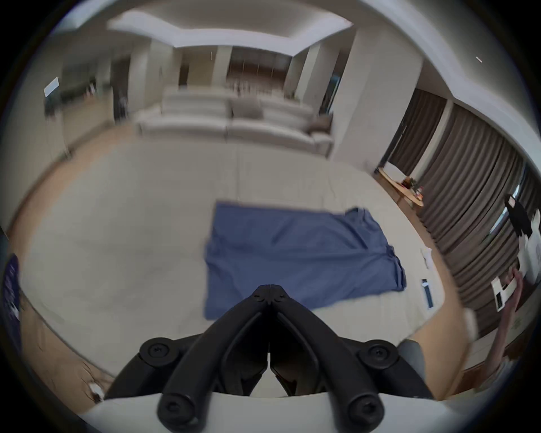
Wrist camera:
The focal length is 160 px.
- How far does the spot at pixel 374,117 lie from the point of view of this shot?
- I'd estimate 145.0 cm.
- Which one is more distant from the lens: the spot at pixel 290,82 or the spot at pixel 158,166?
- Looks like the spot at pixel 290,82.
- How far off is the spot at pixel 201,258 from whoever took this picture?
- It's about 34.5 cm away.
